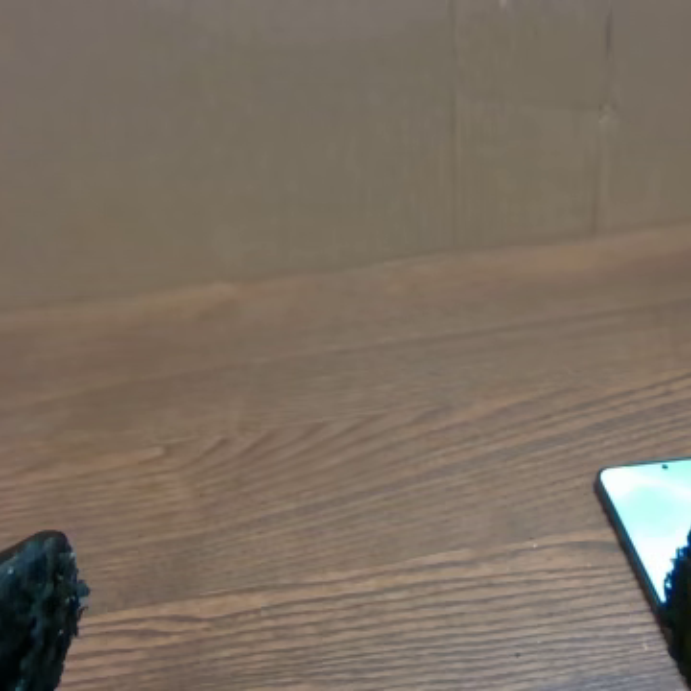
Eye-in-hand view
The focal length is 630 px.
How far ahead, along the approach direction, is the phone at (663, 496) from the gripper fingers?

Roughly 7.0 in.

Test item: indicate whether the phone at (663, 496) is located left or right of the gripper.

Easy: right.

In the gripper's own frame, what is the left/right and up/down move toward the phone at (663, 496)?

Go 5.6 in to the right and 5.3 in down.

